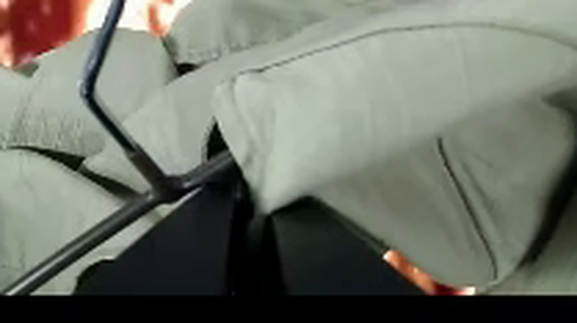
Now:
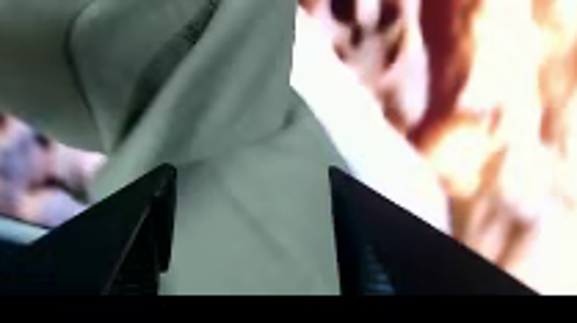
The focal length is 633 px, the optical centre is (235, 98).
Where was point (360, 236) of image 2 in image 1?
on the gripper
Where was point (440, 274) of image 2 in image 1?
on the gripper
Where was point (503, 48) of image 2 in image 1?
out of view
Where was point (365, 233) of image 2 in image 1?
on the gripper
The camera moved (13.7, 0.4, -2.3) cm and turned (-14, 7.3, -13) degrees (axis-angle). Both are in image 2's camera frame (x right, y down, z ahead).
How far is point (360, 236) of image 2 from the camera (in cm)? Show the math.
Match in image 1: it moves with the camera, so can't triangulate
Estimated depth ~ 16.1 cm
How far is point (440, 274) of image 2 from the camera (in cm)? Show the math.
Match in image 1: it moves with the camera, so can't triangulate
Estimated depth ~ 12.9 cm
